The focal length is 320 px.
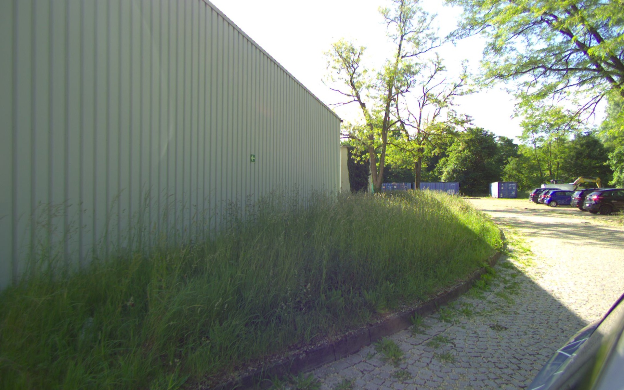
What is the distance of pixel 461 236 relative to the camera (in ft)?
23.7

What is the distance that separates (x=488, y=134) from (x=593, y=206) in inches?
1995

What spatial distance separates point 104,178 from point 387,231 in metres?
4.26

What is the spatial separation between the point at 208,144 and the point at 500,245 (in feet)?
24.8

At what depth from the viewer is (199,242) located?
6330 millimetres

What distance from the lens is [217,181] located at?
23.0 feet

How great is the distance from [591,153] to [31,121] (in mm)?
72364

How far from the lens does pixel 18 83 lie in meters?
3.80

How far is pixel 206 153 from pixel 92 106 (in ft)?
7.73

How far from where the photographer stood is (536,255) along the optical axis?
7639mm

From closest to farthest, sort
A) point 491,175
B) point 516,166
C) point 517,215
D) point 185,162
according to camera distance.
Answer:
1. point 185,162
2. point 517,215
3. point 491,175
4. point 516,166

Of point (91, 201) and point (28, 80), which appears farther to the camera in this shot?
point (91, 201)

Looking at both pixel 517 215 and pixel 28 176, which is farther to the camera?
pixel 517 215

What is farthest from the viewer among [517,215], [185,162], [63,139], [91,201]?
[517,215]

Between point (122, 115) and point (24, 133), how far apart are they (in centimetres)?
133

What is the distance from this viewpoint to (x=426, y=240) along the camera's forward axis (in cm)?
581

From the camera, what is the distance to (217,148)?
699 centimetres

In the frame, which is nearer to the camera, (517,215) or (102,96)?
(102,96)

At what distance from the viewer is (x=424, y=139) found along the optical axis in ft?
102

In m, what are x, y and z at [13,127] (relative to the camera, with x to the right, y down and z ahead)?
(-3.46, -0.72, 3.80)

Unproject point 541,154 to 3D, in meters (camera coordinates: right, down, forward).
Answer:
(42.95, -6.57, 59.19)

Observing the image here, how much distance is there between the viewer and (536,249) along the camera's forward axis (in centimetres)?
850

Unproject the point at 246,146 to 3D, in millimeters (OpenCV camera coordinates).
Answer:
(-1517, -1066, 7949)
